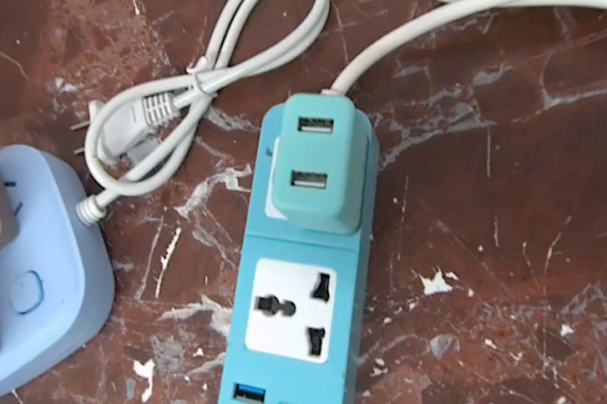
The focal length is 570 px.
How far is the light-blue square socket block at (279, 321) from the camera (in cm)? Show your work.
Real size ≈ 5.1 cm
Opposite edges: (233, 315), (360, 333)
Size in the image = √((360 − 233)² + (333 − 315)²) = 128 px
Distance = focal length × real size ÷ size in the image = 570 × 5.1 ÷ 128 = 22.7 cm
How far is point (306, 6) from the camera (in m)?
0.30
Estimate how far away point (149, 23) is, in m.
0.32
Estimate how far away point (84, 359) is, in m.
0.27
